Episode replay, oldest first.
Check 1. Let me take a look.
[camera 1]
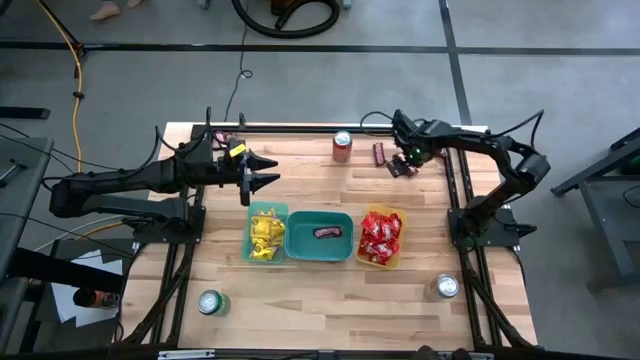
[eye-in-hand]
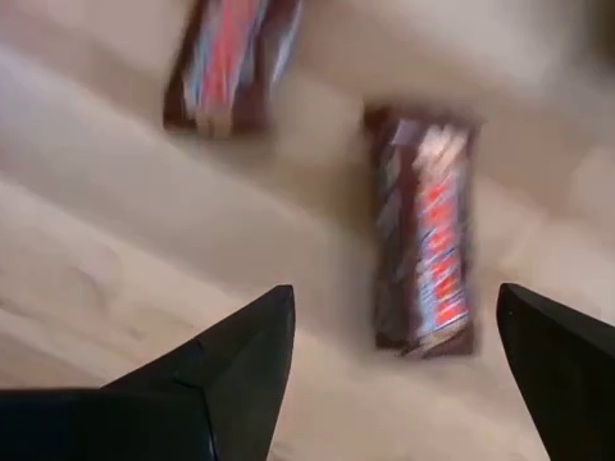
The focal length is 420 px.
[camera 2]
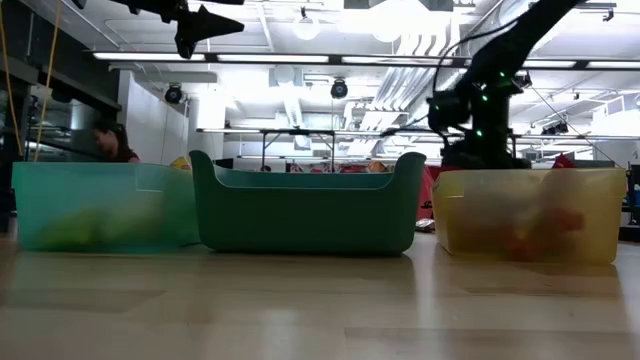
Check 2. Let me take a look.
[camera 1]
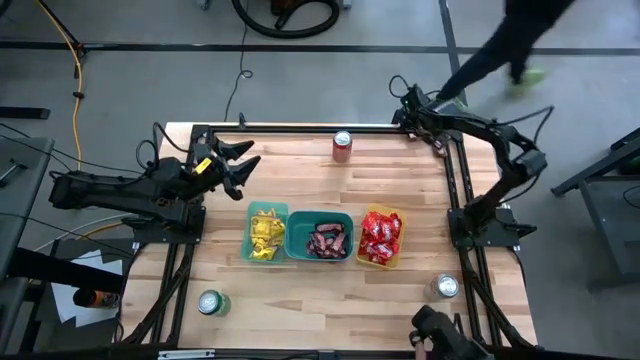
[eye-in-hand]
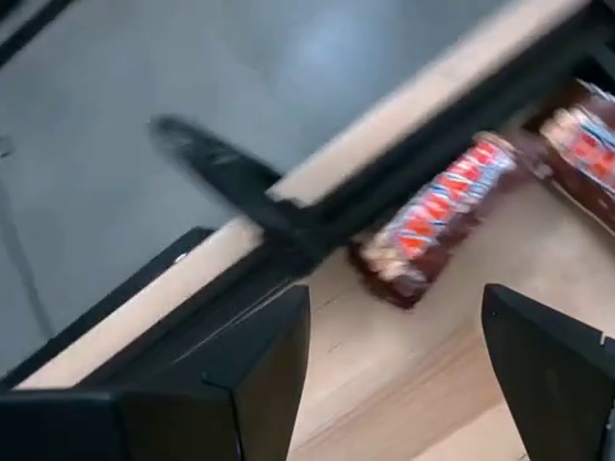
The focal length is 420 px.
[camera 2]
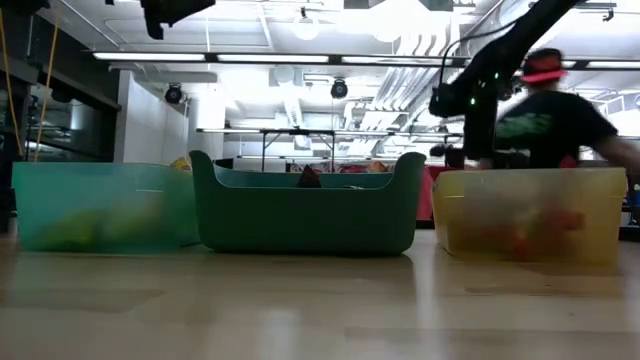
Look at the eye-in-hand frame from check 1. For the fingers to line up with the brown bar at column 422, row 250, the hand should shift 1 centimetre right.
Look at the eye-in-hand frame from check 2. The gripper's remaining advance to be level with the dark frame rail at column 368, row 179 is 8 centimetres.
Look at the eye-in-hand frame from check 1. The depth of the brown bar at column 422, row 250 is 15 centimetres.
